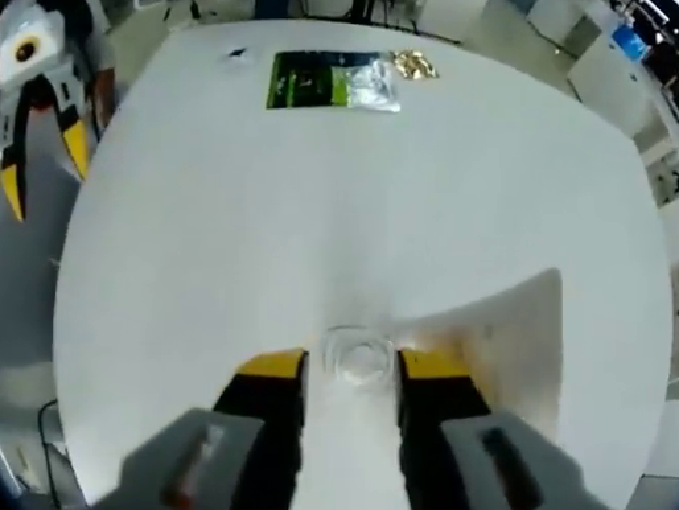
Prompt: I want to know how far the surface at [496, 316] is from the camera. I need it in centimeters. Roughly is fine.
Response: It's roughly 25 centimetres from the lens.

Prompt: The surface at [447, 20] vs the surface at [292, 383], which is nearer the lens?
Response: That would be the surface at [292, 383].

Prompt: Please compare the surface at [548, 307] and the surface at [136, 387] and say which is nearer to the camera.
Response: The surface at [136, 387], I think.

